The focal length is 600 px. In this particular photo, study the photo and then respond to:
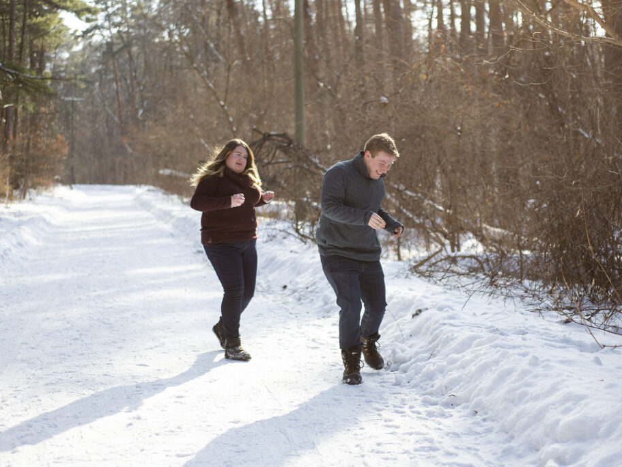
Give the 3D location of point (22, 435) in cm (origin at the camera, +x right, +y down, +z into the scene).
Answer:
(-179, 126, 375)

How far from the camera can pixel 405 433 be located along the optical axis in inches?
153

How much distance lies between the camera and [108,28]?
58.3 m

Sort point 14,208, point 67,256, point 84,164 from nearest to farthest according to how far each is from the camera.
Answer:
point 67,256 < point 14,208 < point 84,164

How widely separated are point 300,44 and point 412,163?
19.2ft

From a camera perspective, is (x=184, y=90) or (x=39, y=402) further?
(x=184, y=90)

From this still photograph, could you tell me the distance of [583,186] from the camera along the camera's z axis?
6713mm

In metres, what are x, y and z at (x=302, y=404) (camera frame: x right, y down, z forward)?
(-0.06, 1.24, 4.40)

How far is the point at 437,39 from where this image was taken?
11775 mm

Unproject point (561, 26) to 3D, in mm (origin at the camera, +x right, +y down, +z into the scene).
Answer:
(3307, -2731, 7975)

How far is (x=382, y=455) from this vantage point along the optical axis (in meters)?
3.58

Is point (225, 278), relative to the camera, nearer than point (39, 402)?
No

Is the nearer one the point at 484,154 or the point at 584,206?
the point at 584,206

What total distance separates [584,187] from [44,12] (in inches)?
945

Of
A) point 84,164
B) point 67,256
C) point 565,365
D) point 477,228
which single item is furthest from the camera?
point 84,164

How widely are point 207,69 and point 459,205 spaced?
25398 millimetres

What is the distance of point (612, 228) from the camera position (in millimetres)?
6170

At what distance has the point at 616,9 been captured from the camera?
5564mm

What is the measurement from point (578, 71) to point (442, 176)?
8.91ft

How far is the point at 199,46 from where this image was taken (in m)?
42.3

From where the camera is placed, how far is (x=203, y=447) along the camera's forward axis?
12.0 ft

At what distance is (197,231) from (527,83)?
868 cm

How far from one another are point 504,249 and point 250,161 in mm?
5077
